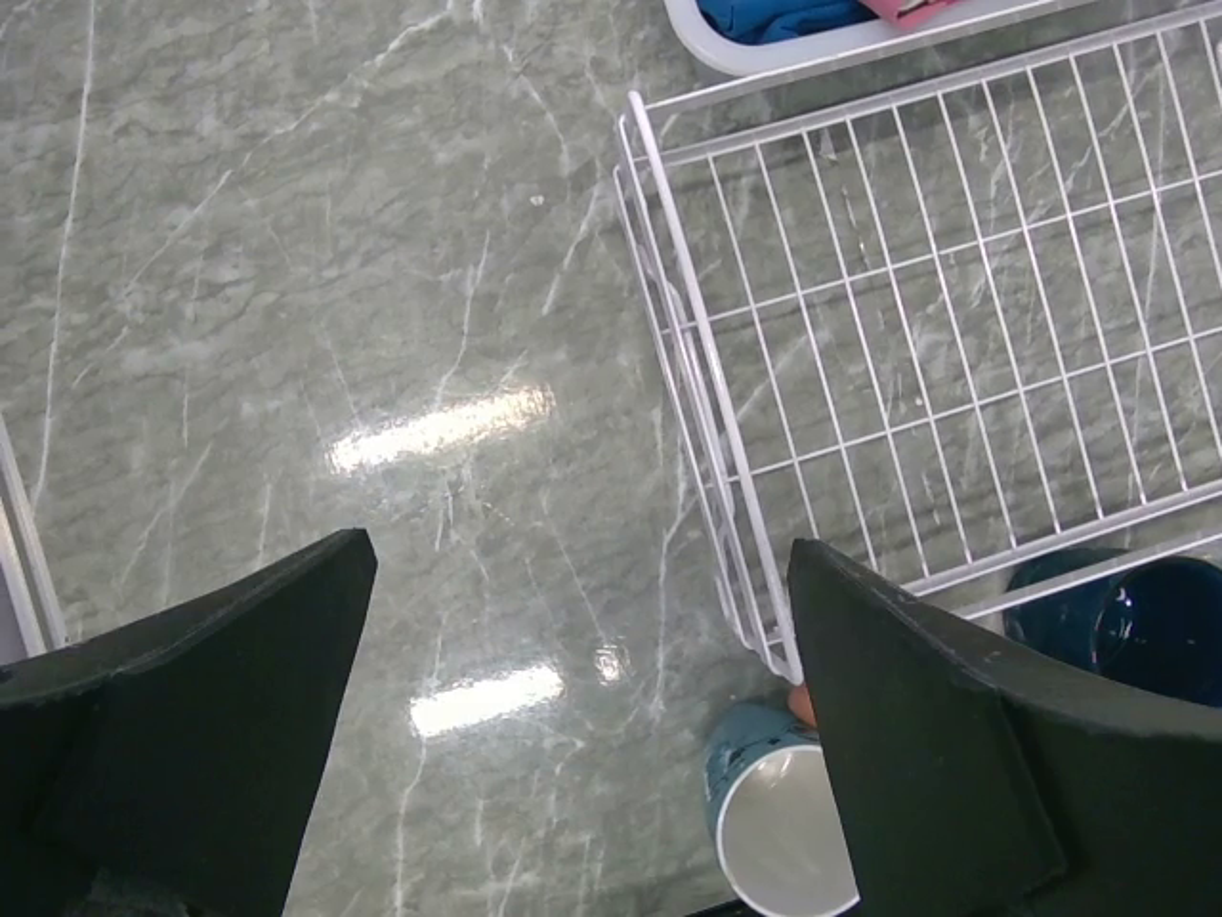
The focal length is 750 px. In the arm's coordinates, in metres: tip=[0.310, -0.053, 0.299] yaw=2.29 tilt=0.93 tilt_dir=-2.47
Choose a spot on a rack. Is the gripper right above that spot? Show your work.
Rack: at (936, 297)
Going straight down, the gripper lands at: (566, 517)
Gap right in the image ≈ 0.221 m
Gap up in the image ≈ 0.135 m
Image right, in the arm's axes = (cos(yaw), sin(yaw)) = (cos(2.29), sin(2.29)) = (-0.659, 0.752)
Image up, in the arm's axes = (-sin(yaw), cos(yaw)) = (-0.752, -0.659)
Move = gap right * image right + gap up * image up = 0.221 * (-0.659, 0.752) + 0.135 * (-0.752, -0.659) = (-0.247, 0.077) m
Goal = tip + move = (0.310, -0.053) + (-0.247, 0.077) = (0.063, 0.024) m
Length of the move = sqrt((-0.247)^2 + 0.077^2) = 0.259 m
Lined up (within 0.02 m)? 0.259 >= 0.02, so no
